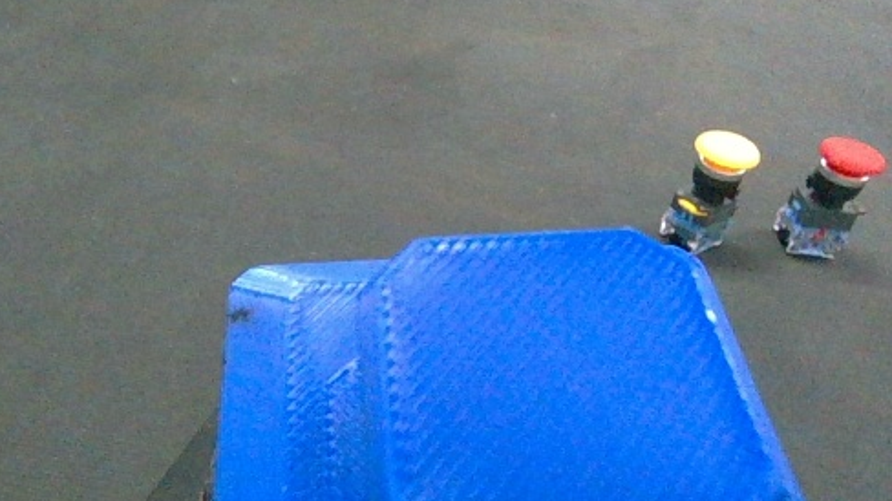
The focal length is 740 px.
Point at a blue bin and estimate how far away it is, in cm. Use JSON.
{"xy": [499, 447], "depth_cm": 6.2}
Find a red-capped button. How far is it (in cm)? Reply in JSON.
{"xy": [849, 158], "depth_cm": 46.6}
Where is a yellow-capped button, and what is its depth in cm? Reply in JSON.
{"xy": [726, 150], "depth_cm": 46.0}
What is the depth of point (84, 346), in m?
0.403
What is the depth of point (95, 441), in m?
0.358
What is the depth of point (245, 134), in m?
0.586
